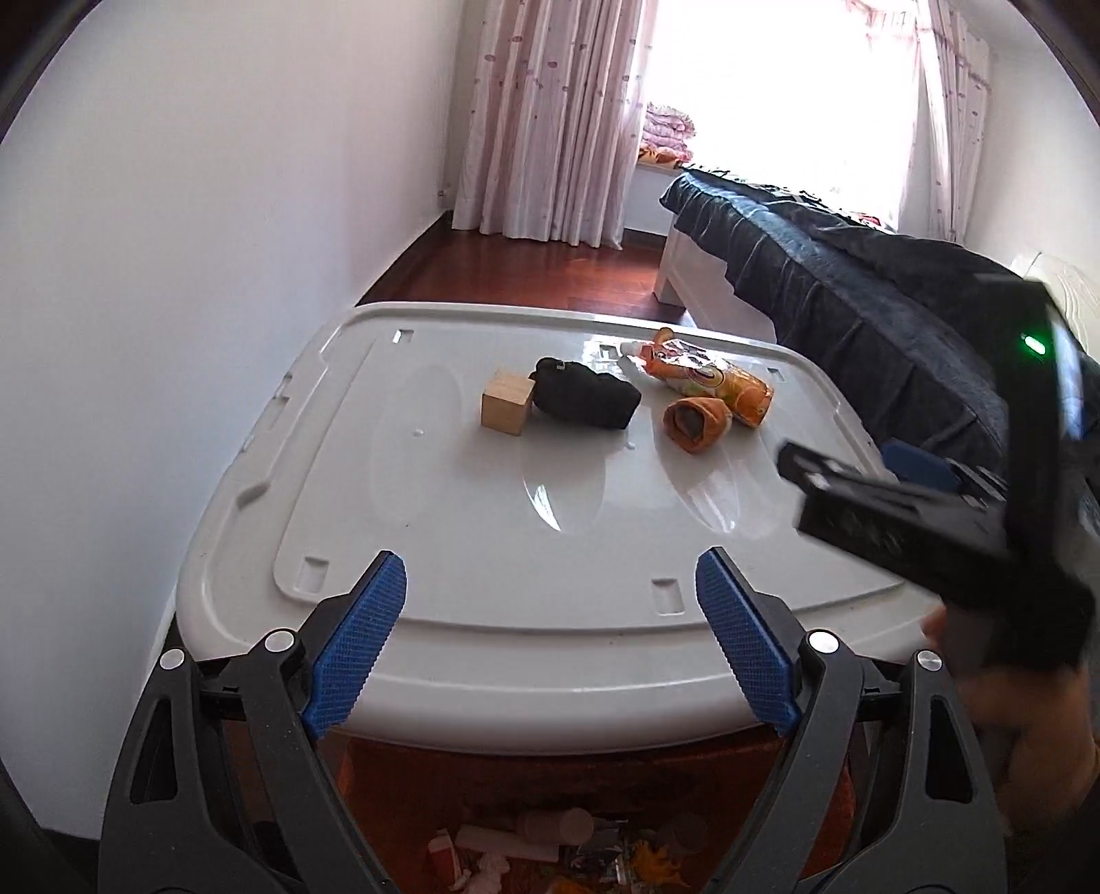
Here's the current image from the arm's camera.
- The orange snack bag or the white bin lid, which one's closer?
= white bin lid
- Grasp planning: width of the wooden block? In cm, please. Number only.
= 4.0
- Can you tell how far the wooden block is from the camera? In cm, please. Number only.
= 33.2
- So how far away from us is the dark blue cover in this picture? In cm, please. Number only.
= 44.9
